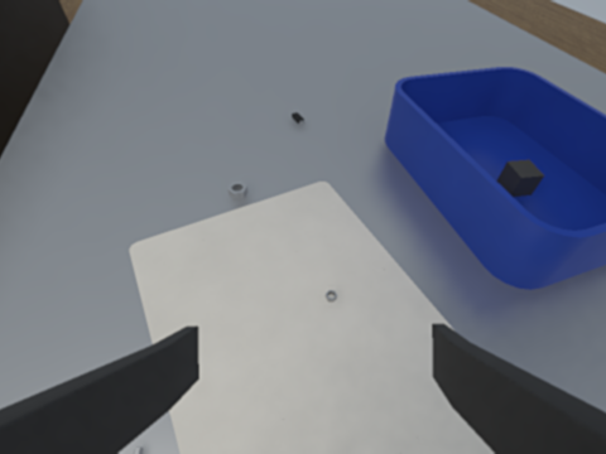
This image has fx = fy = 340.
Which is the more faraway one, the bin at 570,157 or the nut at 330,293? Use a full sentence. From the camera's viewpoint, the farther of the bin at 570,157 and the nut at 330,293 is the bin.
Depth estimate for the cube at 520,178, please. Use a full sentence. As far as I can tell, the cube at 520,178 is 0.38 m from the camera.
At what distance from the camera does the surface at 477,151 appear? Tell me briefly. The depth of the surface at 477,151 is 0.46 m.
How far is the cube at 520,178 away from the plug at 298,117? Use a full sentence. The estimated distance from the plug at 298,117 to the cube at 520,178 is 0.32 m.
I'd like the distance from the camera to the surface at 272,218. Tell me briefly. The surface at 272,218 sits 0.38 m from the camera.
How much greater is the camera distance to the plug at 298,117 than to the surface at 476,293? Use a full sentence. With the surface at 476,293 set to zero depth, the plug at 298,117 sits at 0.20 m.
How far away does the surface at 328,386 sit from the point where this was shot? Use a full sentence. Along the camera's viewing axis, the surface at 328,386 is 0.26 m out.
